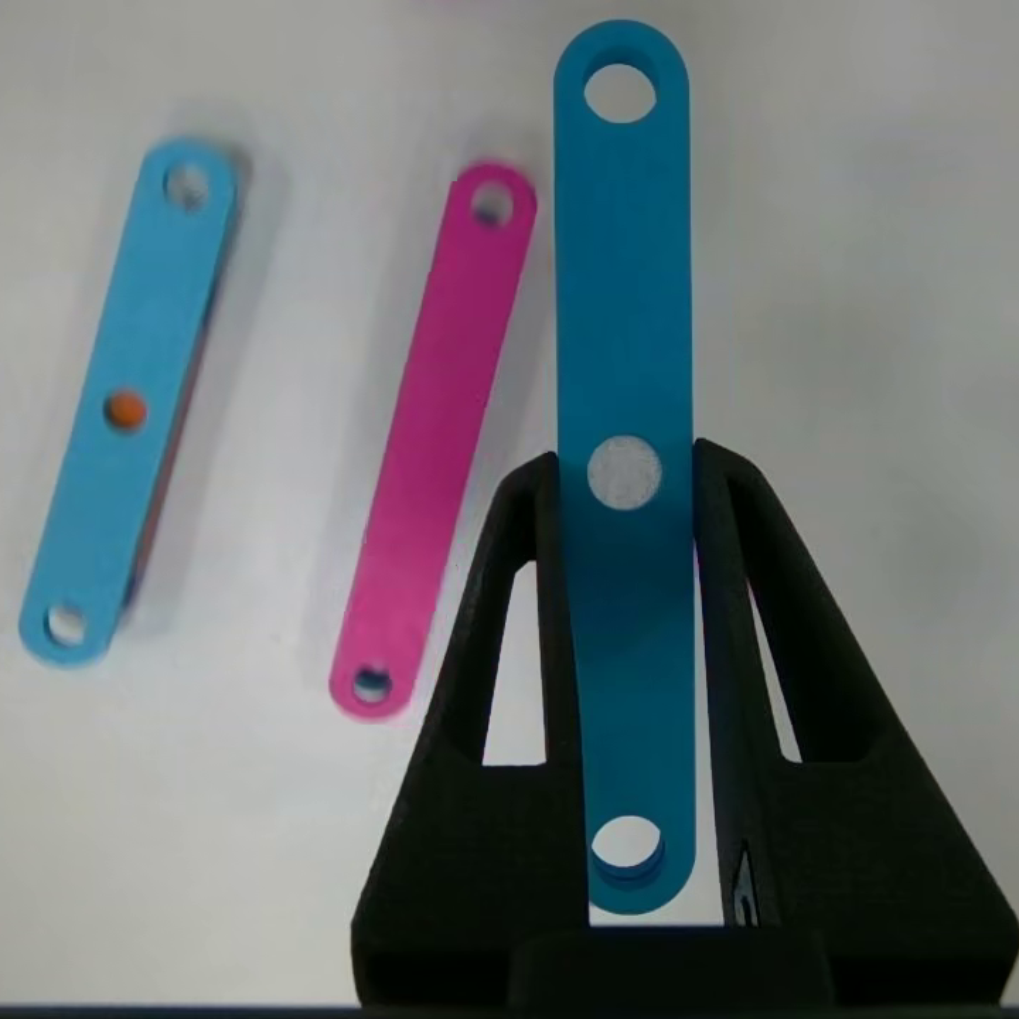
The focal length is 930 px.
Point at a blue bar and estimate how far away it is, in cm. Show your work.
Pixel: (620, 285)
Endpoints: (561, 467), (691, 466)
Size in pixels = √((691 - 561)² + (467 - 466)²) = 130 px
Actual size ≈ 1.9 cm
Depth = focal length × actual size / size in pixels = 930 × 1.9 / 130 = 13.6 cm
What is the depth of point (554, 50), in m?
0.21
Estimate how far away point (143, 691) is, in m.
0.23
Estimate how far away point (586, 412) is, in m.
0.13
